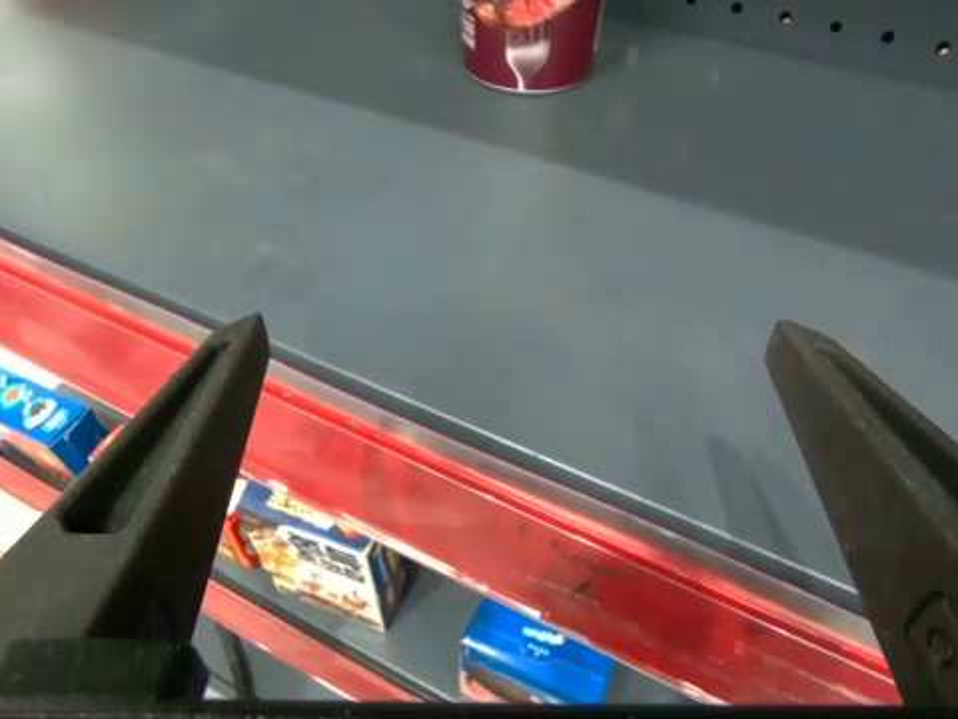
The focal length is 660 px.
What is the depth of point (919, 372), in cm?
19.5
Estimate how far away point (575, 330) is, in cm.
20.5
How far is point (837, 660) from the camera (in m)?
0.15
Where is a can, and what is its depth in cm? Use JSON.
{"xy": [529, 38], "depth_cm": 29.5}
